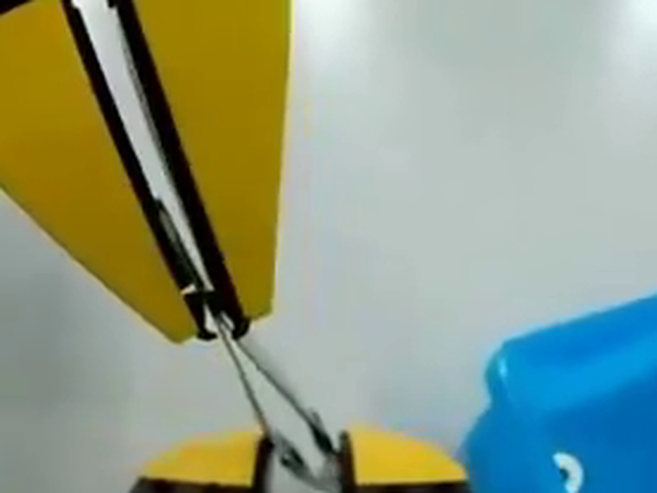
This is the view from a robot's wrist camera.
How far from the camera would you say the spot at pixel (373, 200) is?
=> 10 inches.
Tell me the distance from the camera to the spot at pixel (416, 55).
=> 14 inches.
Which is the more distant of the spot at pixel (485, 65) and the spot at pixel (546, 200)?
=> The spot at pixel (485, 65).
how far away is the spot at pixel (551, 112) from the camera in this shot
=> 12 inches.
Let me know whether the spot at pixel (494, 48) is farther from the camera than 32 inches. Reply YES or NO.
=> NO.
